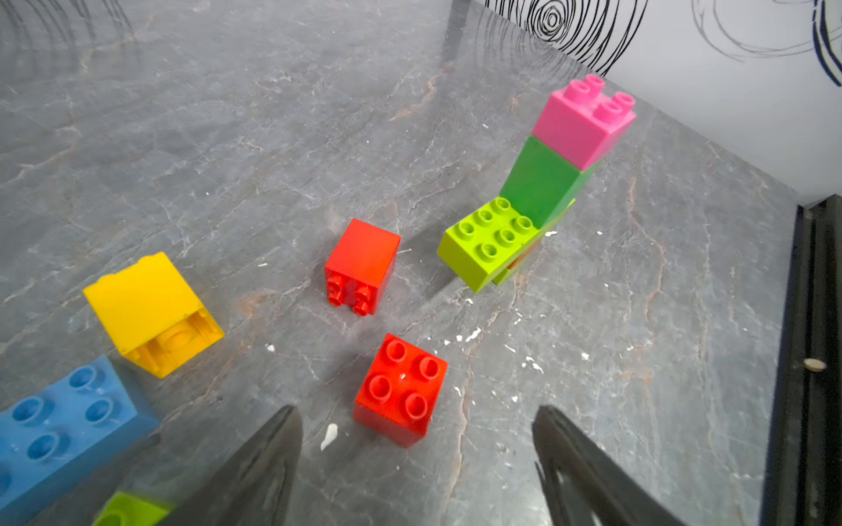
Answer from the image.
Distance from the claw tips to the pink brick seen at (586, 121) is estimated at 0.136 m.
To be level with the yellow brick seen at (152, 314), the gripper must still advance 0.043 m.
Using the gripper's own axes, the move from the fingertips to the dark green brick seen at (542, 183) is 0.065 m to the right, 0.054 m up and 0.094 m forward.
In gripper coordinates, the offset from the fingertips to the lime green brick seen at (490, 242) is 0.038 m to the right, 0.027 m up and 0.083 m forward.
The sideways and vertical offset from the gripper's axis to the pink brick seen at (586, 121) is 0.073 m to the right and 0.082 m up.
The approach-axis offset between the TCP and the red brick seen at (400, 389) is 0.028 m.
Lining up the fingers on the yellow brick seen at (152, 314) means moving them 0.116 m to the left and 0.012 m up.
